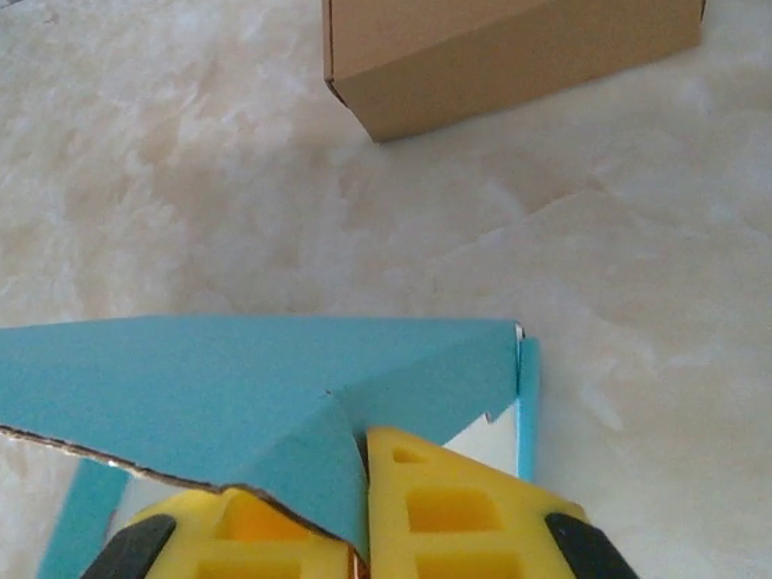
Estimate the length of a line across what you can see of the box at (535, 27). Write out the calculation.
True span: about 15.7 cm
Opposite edges: (324, 27), (700, 27)
Span in pixels = 700 - 324 = 376 px
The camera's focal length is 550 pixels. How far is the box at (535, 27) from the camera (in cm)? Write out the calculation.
Depth = focal length * true span / span in pixels = 550 * 15.7 / 376 = 23.0 cm
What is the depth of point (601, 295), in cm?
20.9
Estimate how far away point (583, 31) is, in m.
0.215
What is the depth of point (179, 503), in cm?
6.7
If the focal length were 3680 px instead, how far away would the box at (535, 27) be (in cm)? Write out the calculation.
Depth = focal length * true span / span in pixels = 3680 * 15.7 / 376 = 153.7 cm
